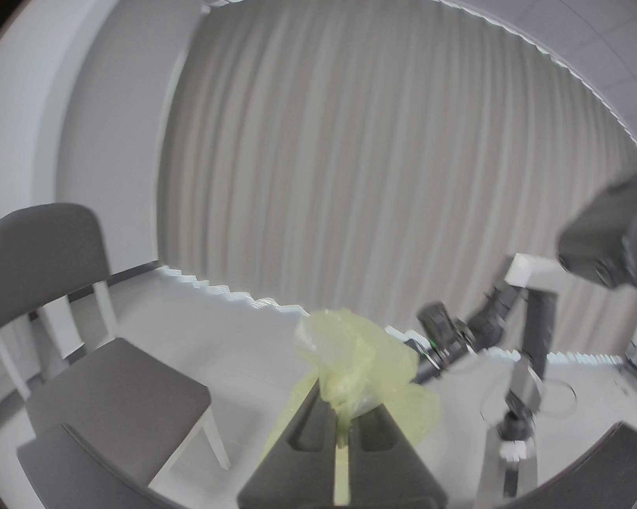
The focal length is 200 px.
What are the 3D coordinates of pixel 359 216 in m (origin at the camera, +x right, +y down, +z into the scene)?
(0.267, -0.253, 1.300)

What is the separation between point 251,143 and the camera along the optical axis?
1366 mm

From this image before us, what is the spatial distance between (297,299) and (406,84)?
68.04 inches

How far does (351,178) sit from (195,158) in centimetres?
130.0

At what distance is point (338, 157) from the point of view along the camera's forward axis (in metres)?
1.257

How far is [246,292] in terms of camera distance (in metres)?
1.634

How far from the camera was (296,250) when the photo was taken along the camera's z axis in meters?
1.462

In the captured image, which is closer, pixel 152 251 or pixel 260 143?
pixel 260 143

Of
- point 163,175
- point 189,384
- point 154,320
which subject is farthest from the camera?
point 163,175

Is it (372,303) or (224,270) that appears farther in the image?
(224,270)

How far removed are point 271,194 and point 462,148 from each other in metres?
1.338

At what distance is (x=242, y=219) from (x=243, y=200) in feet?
0.453

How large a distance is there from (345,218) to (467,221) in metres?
0.822

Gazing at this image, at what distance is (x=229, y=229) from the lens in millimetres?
1543

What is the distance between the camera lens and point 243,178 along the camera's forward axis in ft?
4.701

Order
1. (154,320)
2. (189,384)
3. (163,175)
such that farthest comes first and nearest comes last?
(163,175) → (154,320) → (189,384)

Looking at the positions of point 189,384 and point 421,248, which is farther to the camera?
point 421,248

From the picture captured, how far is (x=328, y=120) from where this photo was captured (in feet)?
3.987

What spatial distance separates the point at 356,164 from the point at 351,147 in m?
0.121

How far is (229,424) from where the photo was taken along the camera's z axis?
2.027ft

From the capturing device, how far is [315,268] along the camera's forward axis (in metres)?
1.455

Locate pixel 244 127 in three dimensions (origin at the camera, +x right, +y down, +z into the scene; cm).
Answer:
(-56.9, -95.3, 134.7)

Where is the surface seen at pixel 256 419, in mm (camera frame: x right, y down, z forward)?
(-271, 670, 671)
